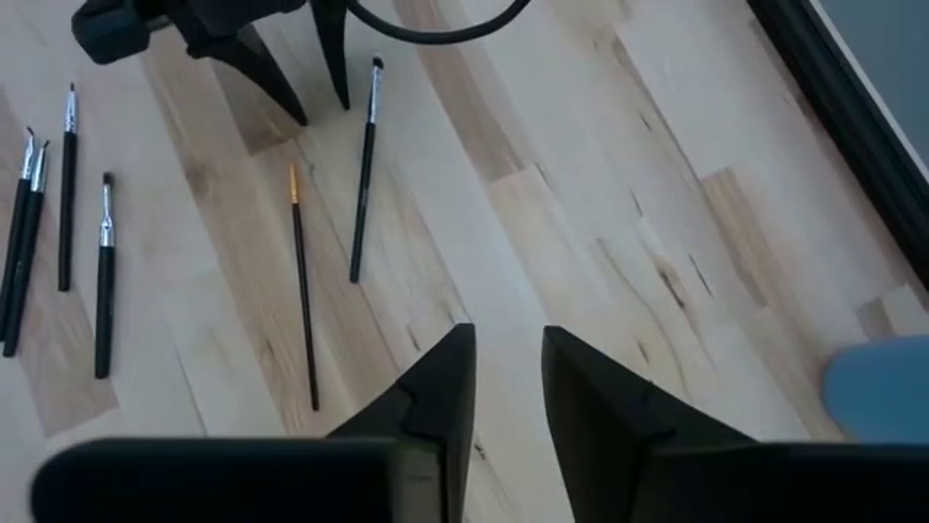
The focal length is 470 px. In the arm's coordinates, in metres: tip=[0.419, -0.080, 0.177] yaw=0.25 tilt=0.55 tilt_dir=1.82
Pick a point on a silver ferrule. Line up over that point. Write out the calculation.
Silver ferrule: pixel (108, 237)
Where the gripper would land: (482, 349)
Gap right in the picture ≈ -0.240 m
Gap up in the picture ≈ 0.070 m
Picture right, in the arm's axes = (cos(yaw), sin(yaw)) = (cos(0.25), sin(0.25)) = (0.969, 0.247)
Picture up, in the arm's axes = (-sin(yaw), cos(yaw)) = (-0.247, 0.969)
Move = gap right * picture right + gap up * picture up = -0.240 * (0.969, 0.247) + 0.070 * (-0.247, 0.969) = (-0.250, 0.009) m
New position = tip + move = (0.419, -0.080) + (-0.250, 0.009) = (0.169, -0.071) m
Length of the move = sqrt((-0.250)^2 + 0.009^2) = 0.250 m
Lined up before the move (within 0.02 m)? 0.250 >= 0.02, so no
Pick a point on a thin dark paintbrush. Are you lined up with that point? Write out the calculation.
Thin dark paintbrush: pixel (295, 188)
Where the gripper would land: (482, 349)
Gap right in the picture ≈ -0.122 m
Gap up in the picture ≈ 0.103 m
Picture right, in the arm's axes = (cos(yaw), sin(yaw)) = (cos(0.25), sin(0.25)) = (0.969, 0.247)
Picture up, in the arm's axes = (-sin(yaw), cos(yaw)) = (-0.247, 0.969)
Move = gap right * picture right + gap up * picture up = -0.122 * (0.969, 0.247) + 0.103 * (-0.247, 0.969) = (-0.144, 0.070) m
New position = tip + move = (0.419, -0.080) + (-0.144, 0.070) = (0.275, -0.010) m
Length of the move = sqrt((-0.144)^2 + 0.070^2) = 0.160 m
Lined up (within 0.02 m)? 0.160 >= 0.02, so no
